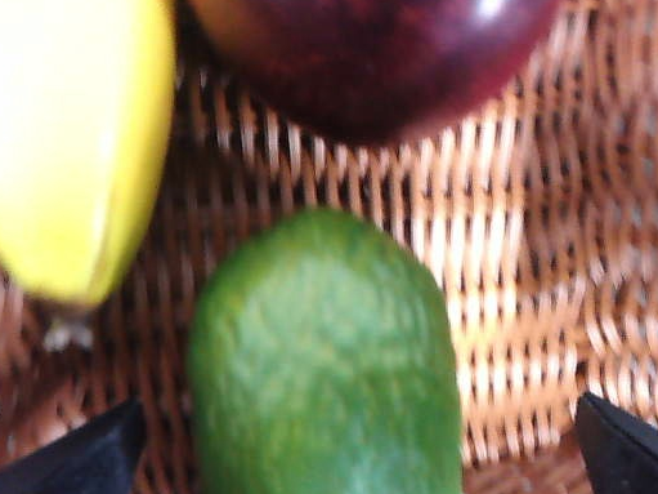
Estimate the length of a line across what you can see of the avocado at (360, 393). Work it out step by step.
True span ≈ 5.2 cm
Endpoints: (192, 397), (459, 392)
Span in the image = √((459 − 192)² + (397 − 392)²) = 267 px
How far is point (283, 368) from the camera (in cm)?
10.1
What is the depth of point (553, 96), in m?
0.152
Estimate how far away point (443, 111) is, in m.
0.106
